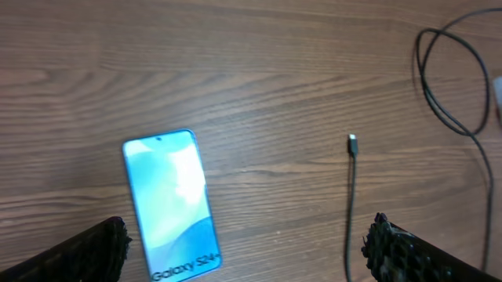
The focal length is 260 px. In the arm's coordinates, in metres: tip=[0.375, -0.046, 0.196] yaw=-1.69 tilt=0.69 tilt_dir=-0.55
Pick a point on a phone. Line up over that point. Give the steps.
Phone: at (161, 156)
Spot straight below the gripper: (191, 198)
Error right in the image ≈ -0.035 m
Error up in the image ≈ 0.044 m
Image right, in the arm's axes = (cos(yaw), sin(yaw)) = (cos(-1.69), sin(-1.69)) = (-0.119, -0.993)
Image up, in the arm's axes = (-sin(yaw), cos(yaw)) = (0.993, -0.119)
Move = error right × image right + error up × image up = -0.035 × (-0.119, -0.993) + 0.044 × (0.993, -0.119) = (0.048, 0.030) m
Target = tip + move = (0.375, -0.046) + (0.048, 0.030) = (0.423, -0.016) m
Distance to move = √(0.048² + 0.030²) = 0.057 m
Already lined up (within 0.02 m)? 0.057 ≥ 0.02, so no
